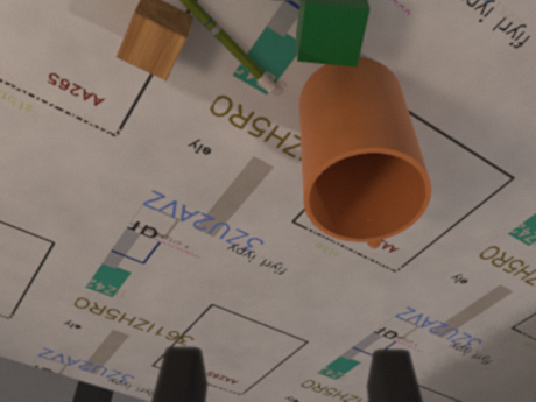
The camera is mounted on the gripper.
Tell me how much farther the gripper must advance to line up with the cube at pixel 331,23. 22.6 cm.
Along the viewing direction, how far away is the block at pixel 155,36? 30.9 cm.
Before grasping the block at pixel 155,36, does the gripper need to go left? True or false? True.
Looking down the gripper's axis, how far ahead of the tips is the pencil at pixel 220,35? 25.3 cm.
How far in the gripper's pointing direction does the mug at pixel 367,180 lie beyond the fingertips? 21.7 cm.
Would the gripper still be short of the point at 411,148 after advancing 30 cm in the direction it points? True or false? False.
